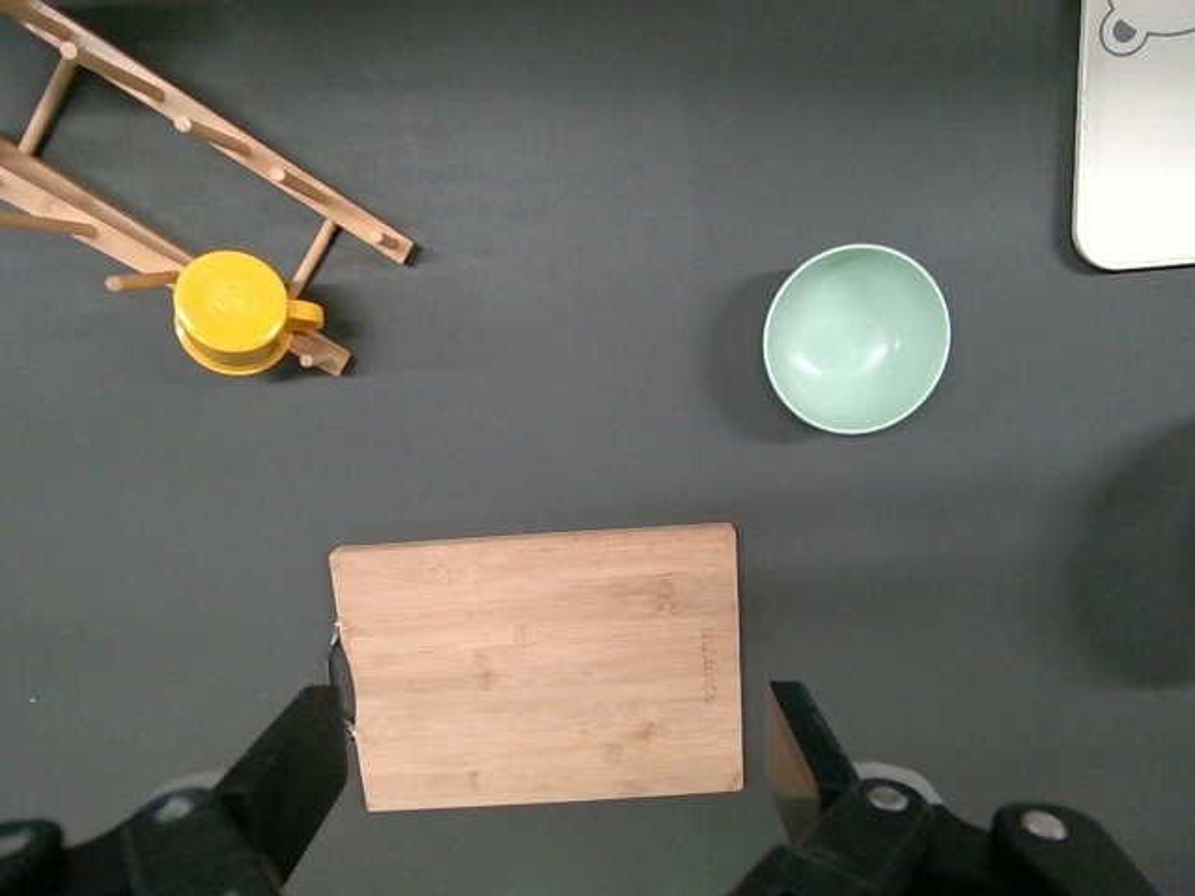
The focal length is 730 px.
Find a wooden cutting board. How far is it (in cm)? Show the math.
Location: (529, 667)
Endpoints: (353, 679), (738, 656)
Span in the image = sqrt((738 - 353)^2 + (679 - 656)^2) = 386 px
Real span ≈ 32.5 cm
Depth = focal length * real span / span in the image = 730 * 32.5 / 386 = 61.5 cm
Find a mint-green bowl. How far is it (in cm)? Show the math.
Location: (856, 331)
Endpoints: (857, 245), (857, 434)
Span in the image = 434 - 245 = 189 px
Real span ≈ 13.6 cm
Depth = focal length * real span / span in the image = 730 * 13.6 / 189 = 52.5 cm
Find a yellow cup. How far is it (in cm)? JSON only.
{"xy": [238, 322], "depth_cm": 46.2}
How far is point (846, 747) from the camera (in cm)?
63.3
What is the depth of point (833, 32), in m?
0.530
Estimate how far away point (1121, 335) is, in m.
0.570
